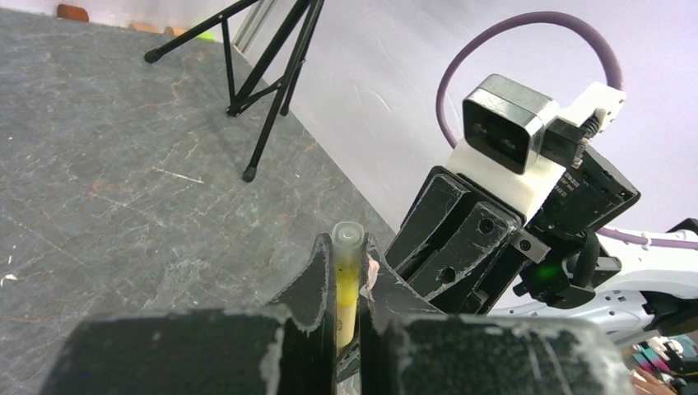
**Find the distance between the spot at pixel <198, 297> and the spot at pixel <287, 369>. (Unit: cm) Leave out the unit.**
41.1

**What's the depth of the spot at pixel <149, 22> in this frame, in cm? Leave out the unit.**
66.5

**The spot at pixel <287, 369> or the spot at pixel <626, 224>: which one is farther away from the camera?**
spot at pixel <626, 224>

**In three-dimensional space, how far apart are the spot at pixel <149, 22> and the spot at pixel <60, 298>, in cm? Leave out the unit.**
56.0

**How distant is the spot at pixel <241, 197> from the spot at pixel <626, 224>, in cm? Leave out the unit.**
66.5

**Determine the additional camera distance of the spot at pixel <241, 197> over the spot at pixel <198, 297>. (Unit: cm) Leave out the unit.**
14.2

**Camera distance of the spot at pixel <60, 298>, in cm? Leave out the unit.**
31.8

